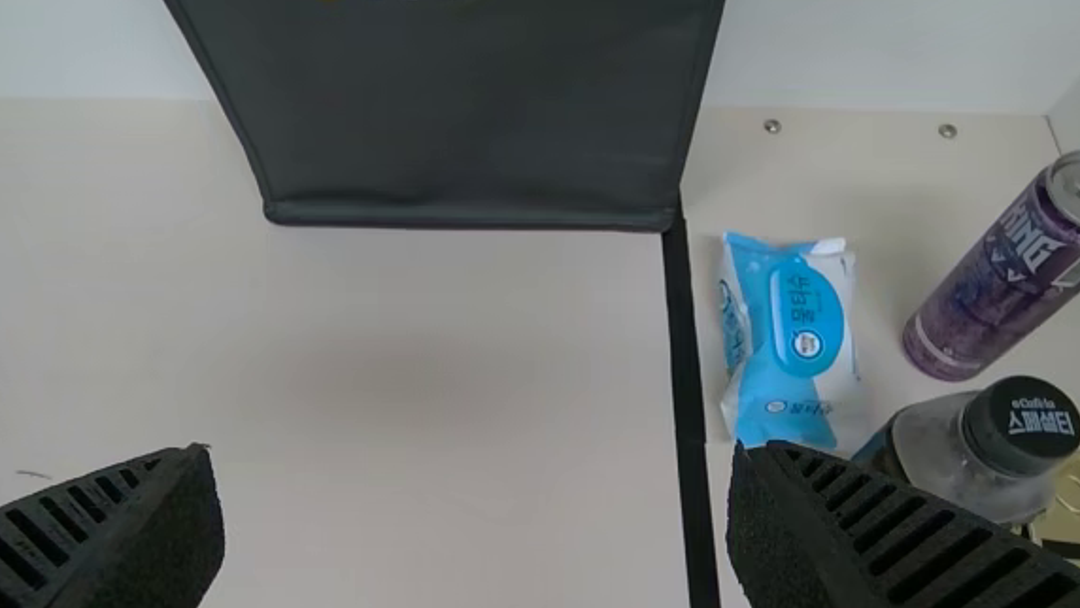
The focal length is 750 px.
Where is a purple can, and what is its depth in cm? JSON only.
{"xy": [1065, 229], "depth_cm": 35.6}
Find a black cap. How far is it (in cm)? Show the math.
Pixel: (1024, 425)
Edges: (979, 455), (1065, 395)
Size in the image = sqrt((1065 - 979)^2 + (455 - 395)^2) = 105 px
True size ≈ 4.1 cm
Distance from the camera = focal length * true size / size in the image = 750 * 4.1 / 105 = 29.3 cm
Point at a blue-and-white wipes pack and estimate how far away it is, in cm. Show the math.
Pixel: (788, 295)
Edges: (724, 343), (854, 343)
Size in the image = 854 - 724 = 130 px
True size ≈ 8.0 cm
Distance from the camera = focal length * true size / size in the image = 750 * 8.0 / 130 = 46.2 cm
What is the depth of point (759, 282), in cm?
45.7
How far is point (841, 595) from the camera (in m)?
0.08
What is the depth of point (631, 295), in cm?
52.0
